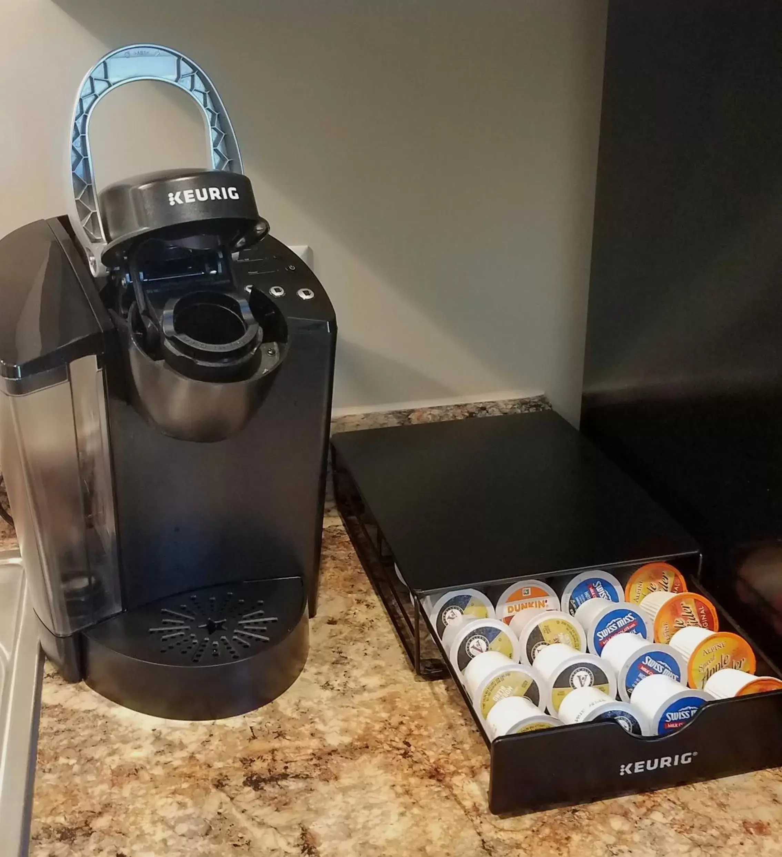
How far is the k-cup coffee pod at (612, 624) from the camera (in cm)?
68.6
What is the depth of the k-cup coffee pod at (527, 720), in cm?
58.6
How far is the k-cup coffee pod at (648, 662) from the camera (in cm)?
63.6
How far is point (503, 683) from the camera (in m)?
0.619
